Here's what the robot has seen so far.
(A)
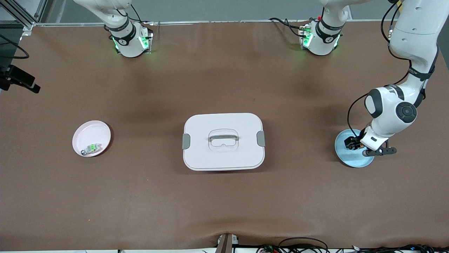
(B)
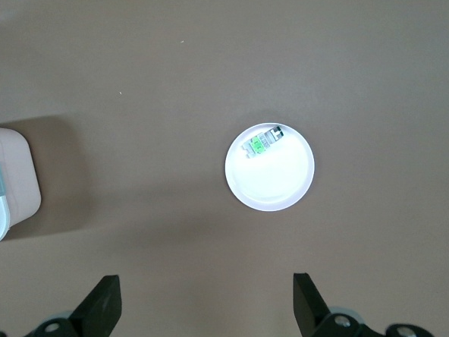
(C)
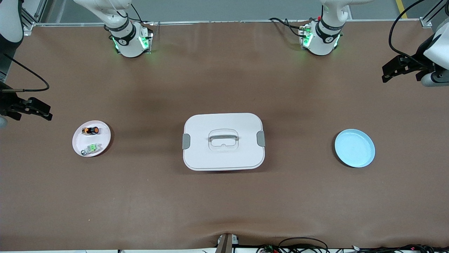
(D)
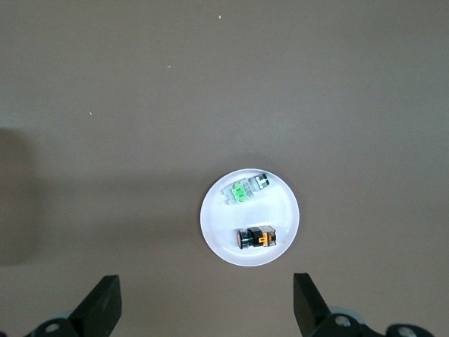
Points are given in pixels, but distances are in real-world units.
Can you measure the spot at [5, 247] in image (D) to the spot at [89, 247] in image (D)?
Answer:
The distance is about 157 mm.
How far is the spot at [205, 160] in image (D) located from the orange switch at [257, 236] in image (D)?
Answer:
My estimate is 169 mm.
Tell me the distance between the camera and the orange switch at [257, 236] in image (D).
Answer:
Its depth is about 526 mm.
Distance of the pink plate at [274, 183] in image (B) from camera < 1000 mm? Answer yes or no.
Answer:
yes
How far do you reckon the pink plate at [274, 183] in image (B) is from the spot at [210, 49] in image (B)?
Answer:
That's roughly 307 mm.
